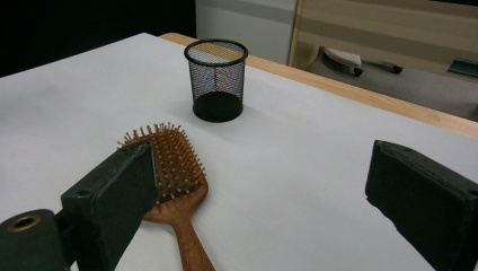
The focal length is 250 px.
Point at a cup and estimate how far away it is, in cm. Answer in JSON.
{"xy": [217, 55], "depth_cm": 37.4}
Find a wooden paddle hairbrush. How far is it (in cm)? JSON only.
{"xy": [182, 183], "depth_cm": 26.2}
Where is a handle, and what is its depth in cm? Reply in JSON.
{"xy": [194, 259], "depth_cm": 20.8}
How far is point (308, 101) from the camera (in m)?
0.433
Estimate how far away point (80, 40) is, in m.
1.040
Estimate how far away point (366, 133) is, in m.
0.368
